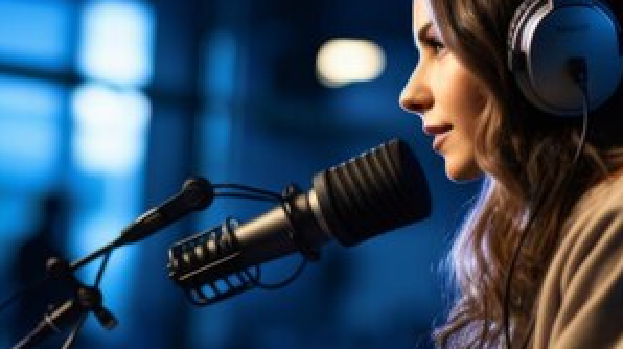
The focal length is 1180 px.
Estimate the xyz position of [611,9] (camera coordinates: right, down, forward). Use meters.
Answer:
(0.30, -0.17, 1.25)

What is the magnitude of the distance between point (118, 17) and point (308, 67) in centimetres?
105

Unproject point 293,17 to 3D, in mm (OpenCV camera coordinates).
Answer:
(-98, -839, 6383)

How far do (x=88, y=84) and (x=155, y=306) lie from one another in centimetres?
119

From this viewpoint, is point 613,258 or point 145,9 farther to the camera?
point 145,9

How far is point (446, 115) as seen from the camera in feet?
4.28

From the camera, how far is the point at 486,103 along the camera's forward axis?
4.17 ft

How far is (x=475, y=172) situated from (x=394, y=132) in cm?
502

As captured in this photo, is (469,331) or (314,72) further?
(314,72)

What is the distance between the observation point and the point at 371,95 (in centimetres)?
642

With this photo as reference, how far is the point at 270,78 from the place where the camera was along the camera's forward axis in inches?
247

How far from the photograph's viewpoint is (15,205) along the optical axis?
6.00 m

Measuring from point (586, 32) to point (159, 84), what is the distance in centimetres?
508

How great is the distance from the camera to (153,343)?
19.8ft

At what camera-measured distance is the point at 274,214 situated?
1.29 m

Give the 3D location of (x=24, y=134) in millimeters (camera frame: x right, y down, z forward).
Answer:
(-1468, -206, 5938)

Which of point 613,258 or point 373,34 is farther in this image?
point 373,34

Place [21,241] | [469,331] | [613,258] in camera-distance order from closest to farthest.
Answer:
[613,258] → [469,331] → [21,241]

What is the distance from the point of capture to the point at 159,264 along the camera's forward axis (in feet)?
20.0

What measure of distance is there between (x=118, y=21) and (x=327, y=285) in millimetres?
1809

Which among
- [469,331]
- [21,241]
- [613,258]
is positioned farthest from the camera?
[21,241]

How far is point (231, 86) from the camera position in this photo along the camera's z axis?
6122mm

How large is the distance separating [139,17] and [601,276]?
547 centimetres
